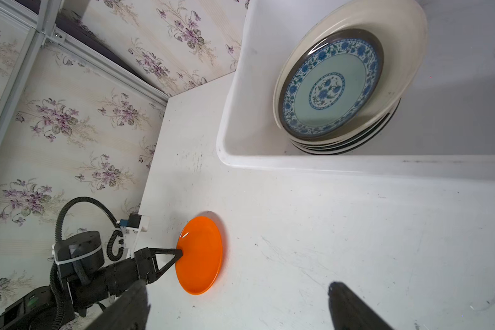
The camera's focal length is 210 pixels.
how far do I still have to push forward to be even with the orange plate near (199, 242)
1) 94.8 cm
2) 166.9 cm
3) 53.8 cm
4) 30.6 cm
4
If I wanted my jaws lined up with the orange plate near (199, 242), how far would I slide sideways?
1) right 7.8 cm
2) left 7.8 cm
2
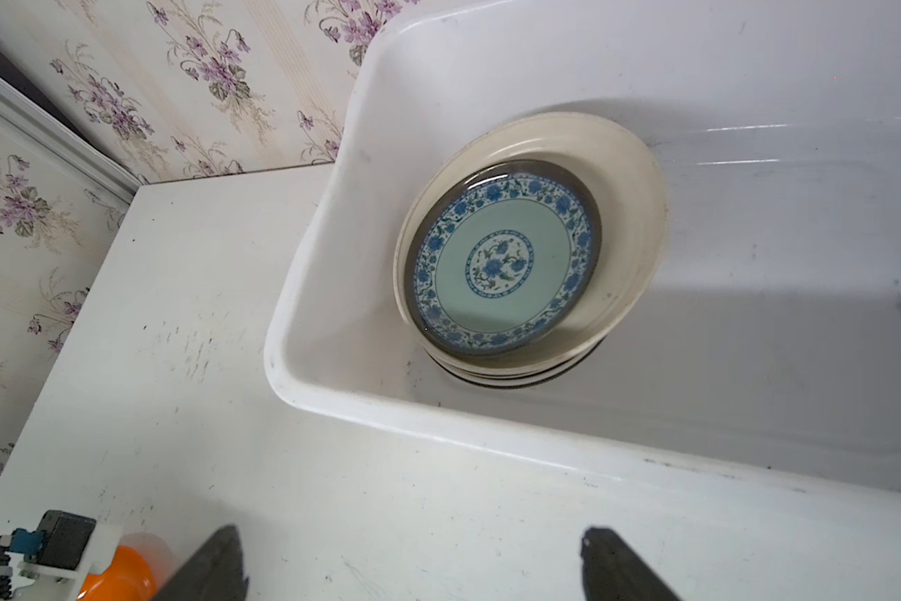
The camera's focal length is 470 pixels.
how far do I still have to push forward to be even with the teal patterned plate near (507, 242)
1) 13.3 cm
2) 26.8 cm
2
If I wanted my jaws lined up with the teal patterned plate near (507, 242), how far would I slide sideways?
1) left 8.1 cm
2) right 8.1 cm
2
